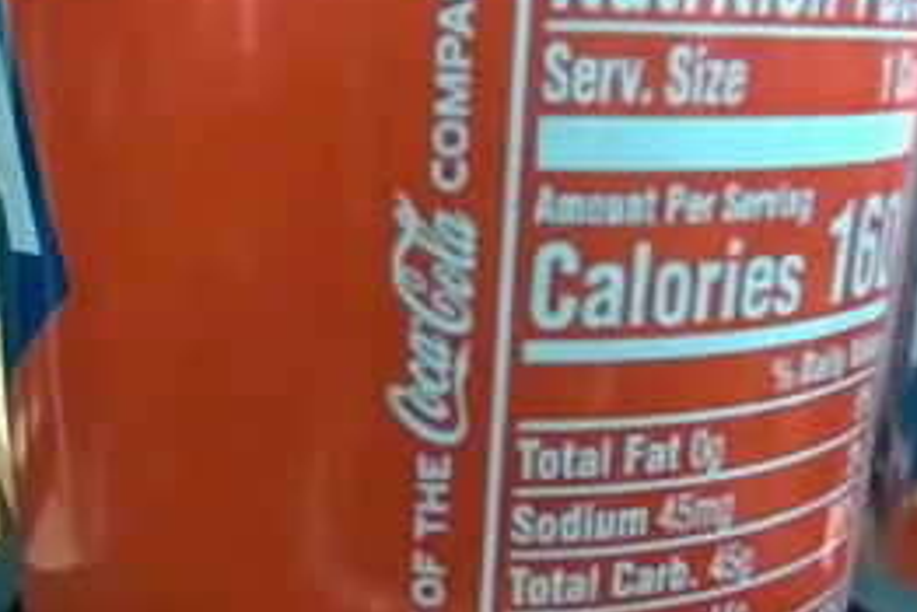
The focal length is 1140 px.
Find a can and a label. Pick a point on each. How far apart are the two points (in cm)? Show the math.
Can: at (456, 47), depth ≈ 5.5 cm
Label: at (642, 267), depth ≈ 5.9 cm
Offset across the image ≈ 1.4 cm
Depth offset = 5.9 − 5.5 = 0.4 cm
Total distance = √(offset across the image² + depth offset²) = √(1.4² + 0.4²) = 1.5 cm
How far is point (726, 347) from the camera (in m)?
0.062
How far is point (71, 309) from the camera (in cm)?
6.6
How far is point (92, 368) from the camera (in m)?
0.066
